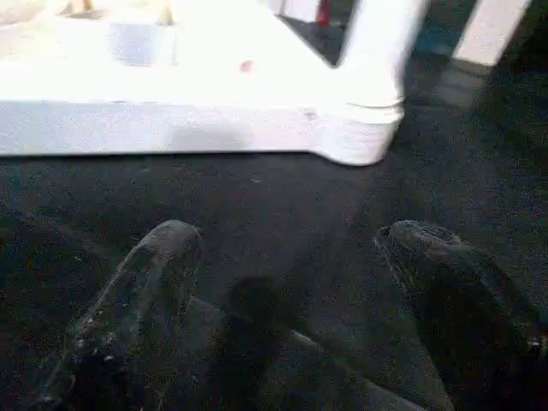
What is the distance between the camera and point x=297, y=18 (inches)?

27.5 in

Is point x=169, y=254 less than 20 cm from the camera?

Yes

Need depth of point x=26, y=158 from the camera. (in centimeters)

21.4 cm

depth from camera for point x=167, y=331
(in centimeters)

7.6 cm

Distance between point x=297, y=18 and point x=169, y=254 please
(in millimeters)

742 mm

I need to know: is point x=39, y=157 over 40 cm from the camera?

No

